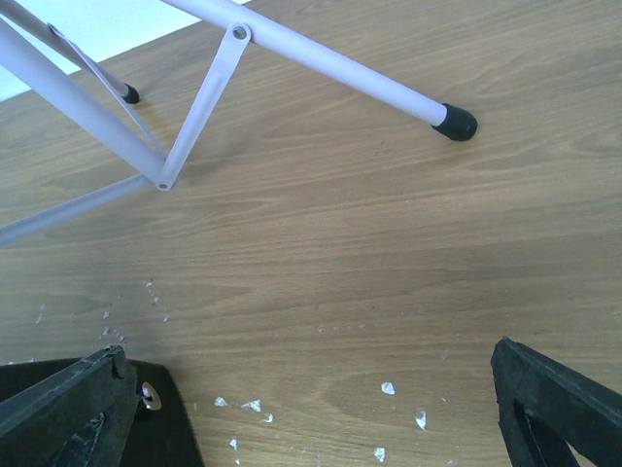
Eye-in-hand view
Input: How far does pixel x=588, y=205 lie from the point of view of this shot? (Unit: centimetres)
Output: about 20.3 centimetres
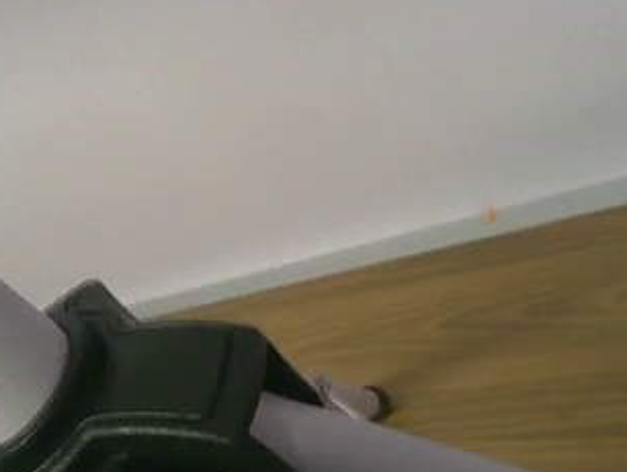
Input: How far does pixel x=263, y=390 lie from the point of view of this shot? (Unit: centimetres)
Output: about 10.4 centimetres
